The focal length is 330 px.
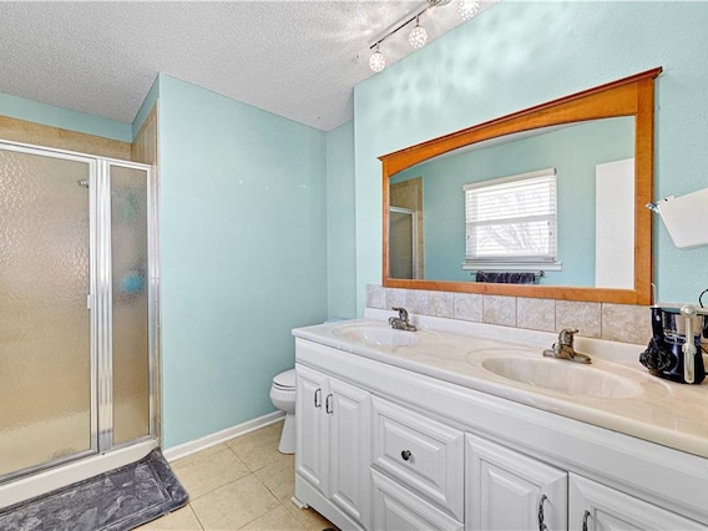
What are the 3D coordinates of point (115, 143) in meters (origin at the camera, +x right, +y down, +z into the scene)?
(-1.99, -1.01, 2.84)

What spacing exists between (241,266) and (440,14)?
1929 mm

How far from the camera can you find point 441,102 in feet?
5.63

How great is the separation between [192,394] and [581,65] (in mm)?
2688

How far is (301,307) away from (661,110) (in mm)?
2434

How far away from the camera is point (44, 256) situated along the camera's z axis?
6.33 feet

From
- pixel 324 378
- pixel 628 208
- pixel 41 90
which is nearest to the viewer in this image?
pixel 628 208

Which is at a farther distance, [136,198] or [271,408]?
[271,408]

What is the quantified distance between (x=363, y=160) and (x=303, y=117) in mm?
862

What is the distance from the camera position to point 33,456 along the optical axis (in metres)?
1.89

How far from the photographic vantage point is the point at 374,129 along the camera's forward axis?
2.09 metres

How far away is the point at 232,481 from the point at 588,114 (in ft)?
8.07

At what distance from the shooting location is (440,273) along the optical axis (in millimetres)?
1758

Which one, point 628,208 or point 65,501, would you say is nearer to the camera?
point 628,208

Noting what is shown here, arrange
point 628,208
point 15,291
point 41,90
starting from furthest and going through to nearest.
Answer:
1. point 41,90
2. point 15,291
3. point 628,208

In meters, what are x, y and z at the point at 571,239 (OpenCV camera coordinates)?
(0.87, -0.10, 1.30)

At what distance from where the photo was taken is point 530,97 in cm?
138

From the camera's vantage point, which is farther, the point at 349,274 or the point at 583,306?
the point at 349,274

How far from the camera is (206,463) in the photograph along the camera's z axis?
206 cm

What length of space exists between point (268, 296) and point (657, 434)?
7.65 ft

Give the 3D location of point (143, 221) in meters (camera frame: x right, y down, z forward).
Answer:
(-1.35, -0.29, 2.19)

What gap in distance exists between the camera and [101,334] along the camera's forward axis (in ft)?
6.84

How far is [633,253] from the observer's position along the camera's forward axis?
1129mm
